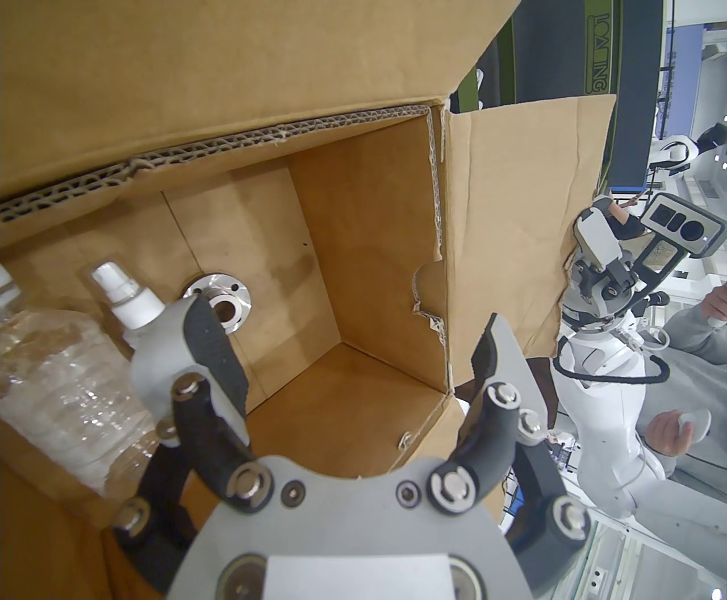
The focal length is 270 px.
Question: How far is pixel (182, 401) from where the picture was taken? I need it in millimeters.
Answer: 72 millimeters

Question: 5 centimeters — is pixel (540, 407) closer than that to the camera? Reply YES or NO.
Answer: NO

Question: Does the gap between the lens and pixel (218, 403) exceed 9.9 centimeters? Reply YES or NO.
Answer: NO

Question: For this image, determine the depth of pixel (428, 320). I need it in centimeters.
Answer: 19.5 centimeters

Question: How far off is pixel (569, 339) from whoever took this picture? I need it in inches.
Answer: 12.9 inches

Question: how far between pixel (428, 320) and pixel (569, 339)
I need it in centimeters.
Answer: 25.6 centimeters

